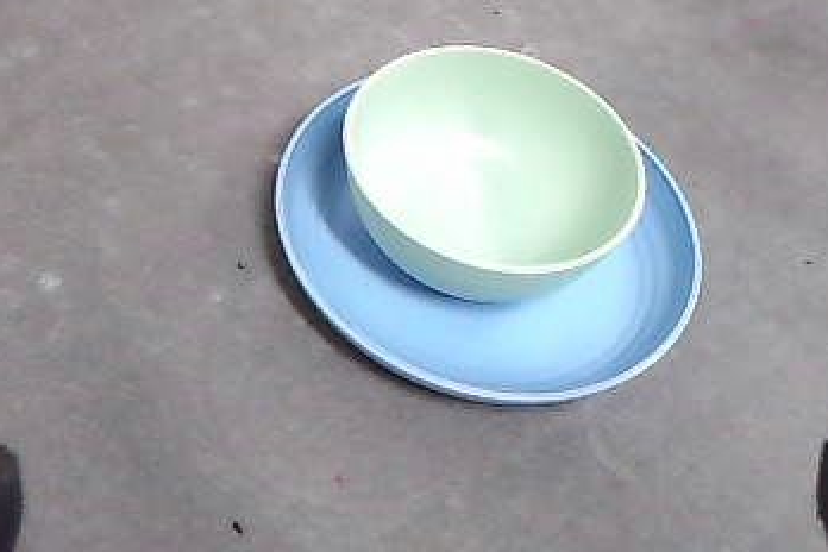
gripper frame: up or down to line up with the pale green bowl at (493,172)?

down

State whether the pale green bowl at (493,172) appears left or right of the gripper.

right

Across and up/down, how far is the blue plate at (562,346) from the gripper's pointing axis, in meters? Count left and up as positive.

-0.059, -0.151

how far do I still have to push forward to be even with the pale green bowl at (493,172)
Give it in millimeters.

398

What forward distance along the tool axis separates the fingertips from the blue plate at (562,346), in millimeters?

318

